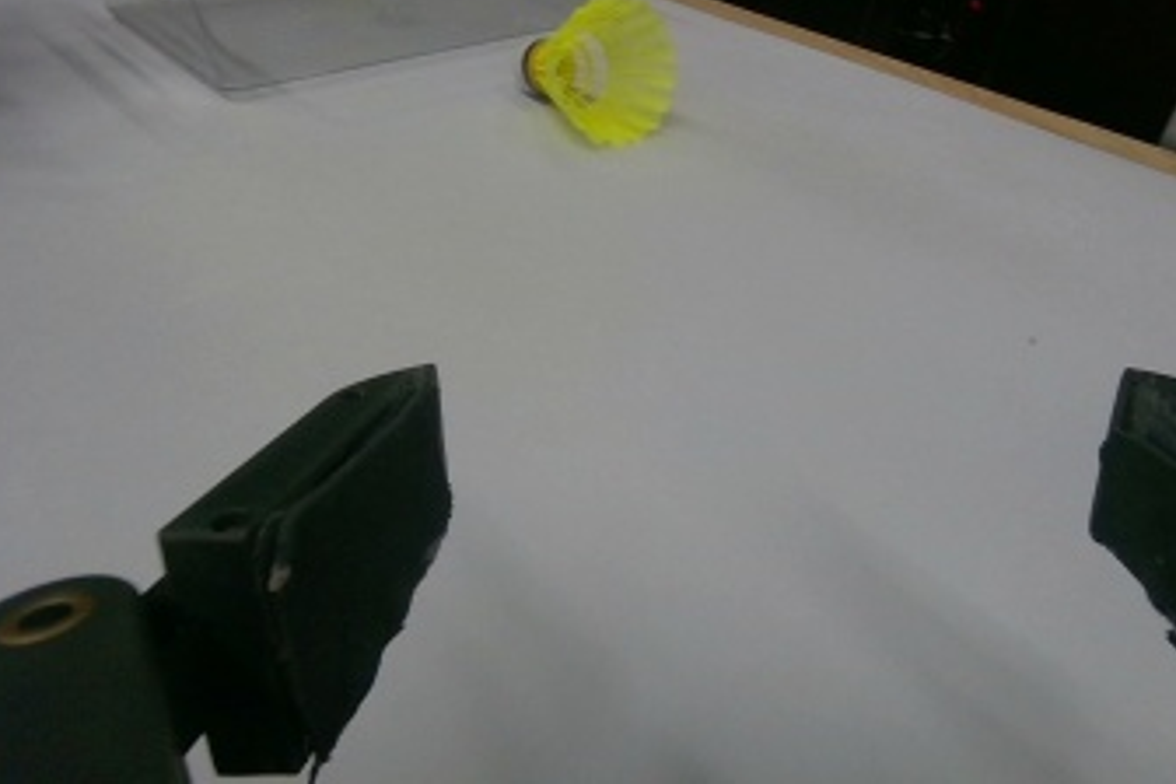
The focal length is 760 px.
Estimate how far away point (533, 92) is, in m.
0.385
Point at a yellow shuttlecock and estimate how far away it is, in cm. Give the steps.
Pixel: (603, 64)
Edge pixels: (569, 20), (653, 127)
Size in the image = √((653 - 569)² + (127 - 20)²) = 136 px
Physical size ≈ 5.8 cm
Distance from the camera = focal length · physical size / size in the image = 760 · 5.8 / 136 = 32.4 cm
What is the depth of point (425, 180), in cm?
30.5
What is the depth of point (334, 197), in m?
0.289
